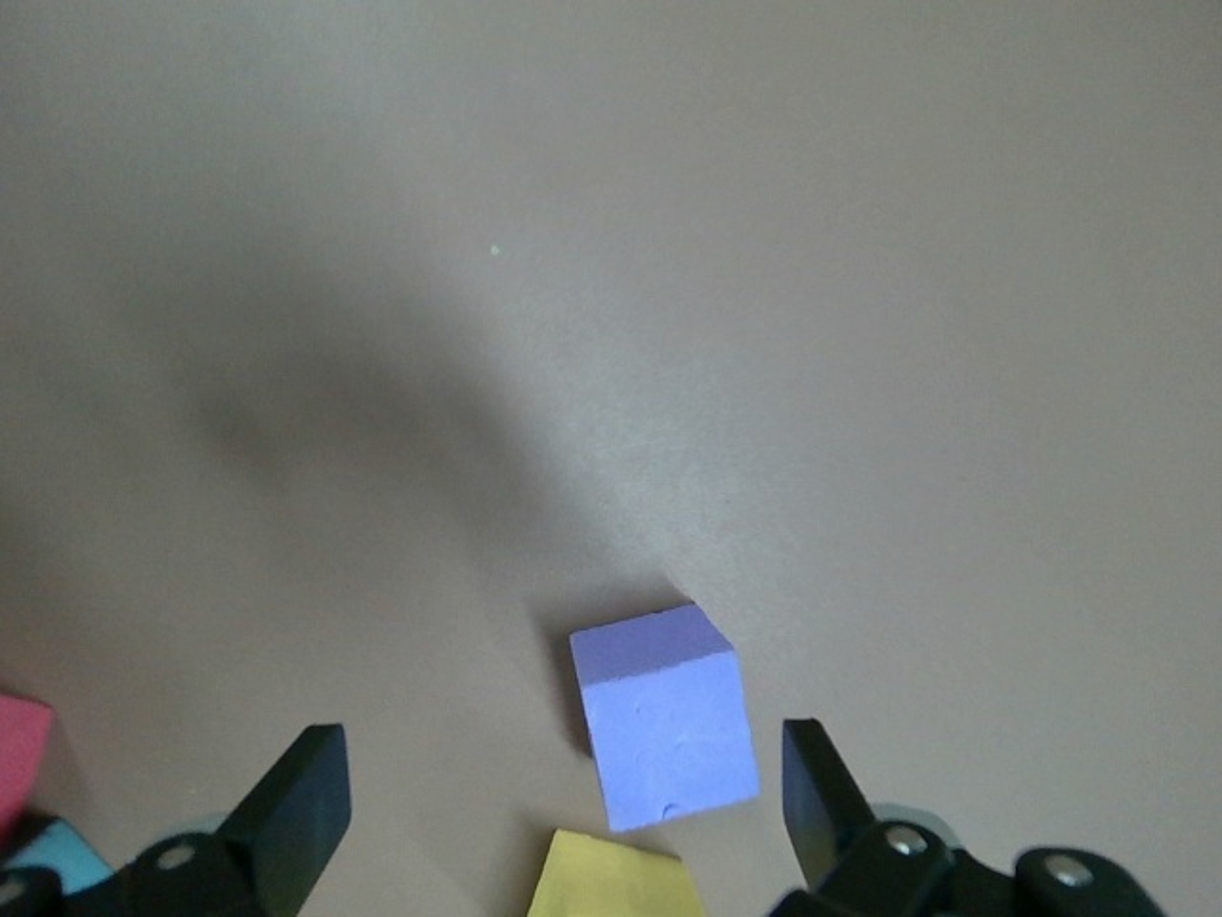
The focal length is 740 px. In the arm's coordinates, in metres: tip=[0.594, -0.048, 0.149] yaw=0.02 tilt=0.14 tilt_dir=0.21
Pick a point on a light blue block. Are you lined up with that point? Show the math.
Light blue block: pixel (58, 849)
Spot straight below the gripper: (539, 572)
Offset right in the image ≈ -0.187 m
Offset up in the image ≈ -0.098 m
Image right, in the arm's axes = (cos(yaw), sin(yaw)) = (cos(0.02), sin(0.02)) = (1.000, 0.020)
Image up, in the arm's axes = (-sin(yaw), cos(yaw)) = (-0.020, 1.000)
Move = offset right × image right + offset up × image up = -0.187 × (1.000, 0.020) + (-0.098) × (-0.020, 1.000) = (-0.185, -0.102) m
Target = tip + move = (0.594, -0.048) + (-0.185, -0.102) = (0.409, -0.150) m
Distance to move = √((-0.185)² + (-0.102)²) = 0.211 m
Lined up (within 0.02 m)? 0.211 ≥ 0.02, so no
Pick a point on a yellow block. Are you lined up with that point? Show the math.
Yellow block: pixel (592, 877)
Spot straight below the gripper: (539, 572)
Offset right in the image ≈ 0.018 m
Offset up in the image ≈ -0.118 m
Image right, in the arm's axes = (cos(yaw), sin(yaw)) = (cos(0.02), sin(0.02)) = (1.000, 0.020)
Image up, in the arm's axes = (-sin(yaw), cos(yaw)) = (-0.020, 1.000)
Move = offset right × image right + offset up × image up = 0.018 × (1.000, 0.020) + (-0.118) × (-0.020, 1.000) = (0.020, -0.118) m
Target = tip + move = (0.594, -0.048) + (0.020, -0.118) = (0.614, -0.166) m
Distance to move = √(0.020² + (-0.118)²) = 0.120 m
Lined up (within 0.02 m)? 0.120 ≥ 0.02, so no
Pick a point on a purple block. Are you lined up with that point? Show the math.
Purple block: pixel (659, 679)
Spot straight below the gripper: (539, 572)
Offset right in the image ≈ 0.040 m
Offset up in the image ≈ -0.027 m
Image right, in the arm's axes = (cos(yaw), sin(yaw)) = (cos(0.02), sin(0.02)) = (1.000, 0.020)
Image up, in the arm's axes = (-sin(yaw), cos(yaw)) = (-0.020, 1.000)
Move = offset right × image right + offset up × image up = 0.040 × (1.000, 0.020) + (-0.027) × (-0.020, 1.000) = (0.041, -0.026) m
Target = tip + move = (0.594, -0.048) + (0.041, -0.026) = (0.635, -0.074) m
Distance to move = √(0.041² + (-0.026)²) = 0.049 m
Lined up (within 0.02 m)? 0.049 ≥ 0.02, so no
